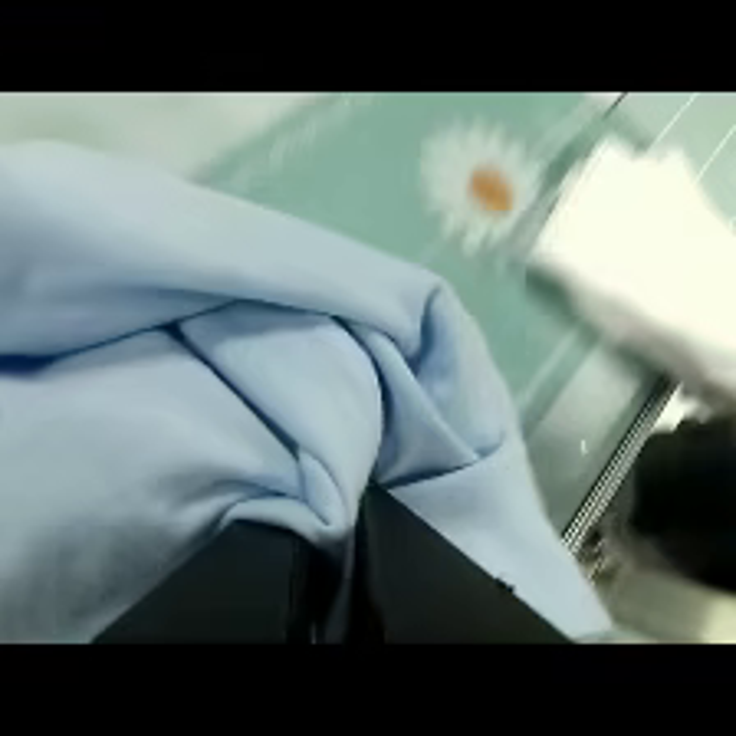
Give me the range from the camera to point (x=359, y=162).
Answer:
49.8 centimeters.
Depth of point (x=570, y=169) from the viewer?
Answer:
59.2 centimeters.
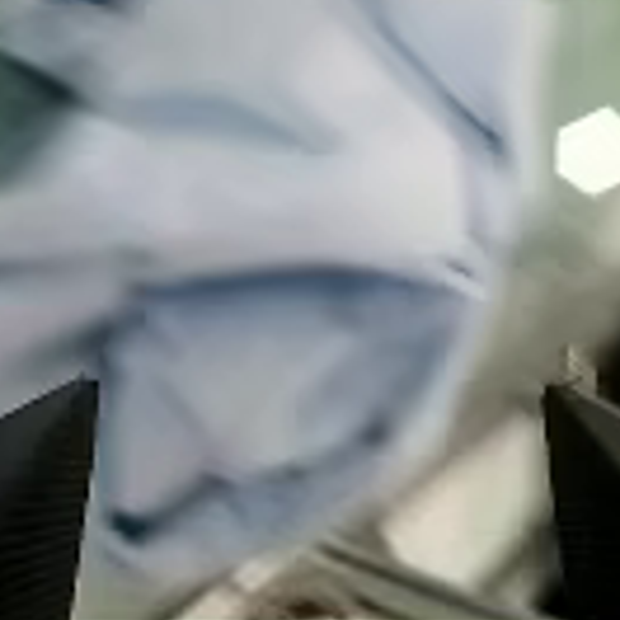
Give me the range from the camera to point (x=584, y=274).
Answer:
61.9 centimeters.
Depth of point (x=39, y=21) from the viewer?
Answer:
31.7 centimeters.
